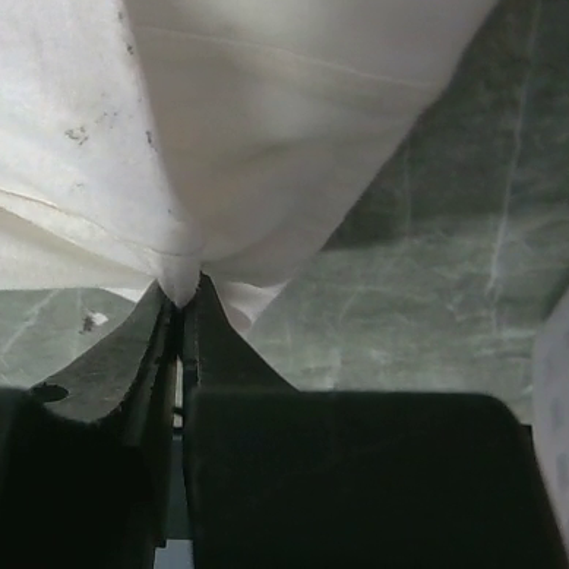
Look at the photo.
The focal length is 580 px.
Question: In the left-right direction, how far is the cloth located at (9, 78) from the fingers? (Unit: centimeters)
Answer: 3.7 cm to the left

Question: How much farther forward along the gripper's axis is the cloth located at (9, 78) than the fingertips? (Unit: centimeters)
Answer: 1.9 cm

